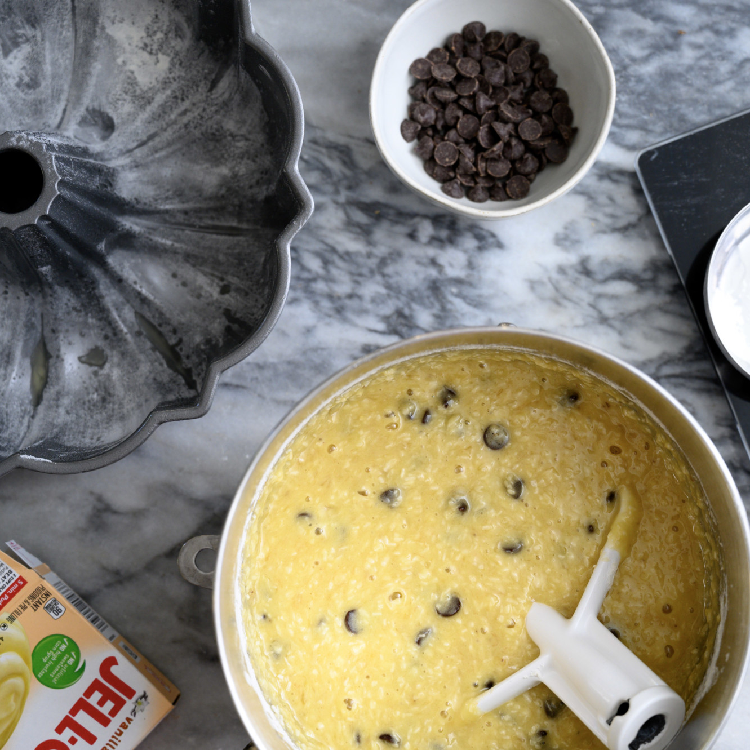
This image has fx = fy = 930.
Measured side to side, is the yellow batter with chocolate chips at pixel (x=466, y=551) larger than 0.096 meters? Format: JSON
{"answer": true}

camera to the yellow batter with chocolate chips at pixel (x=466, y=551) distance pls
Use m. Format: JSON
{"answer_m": 0.369}

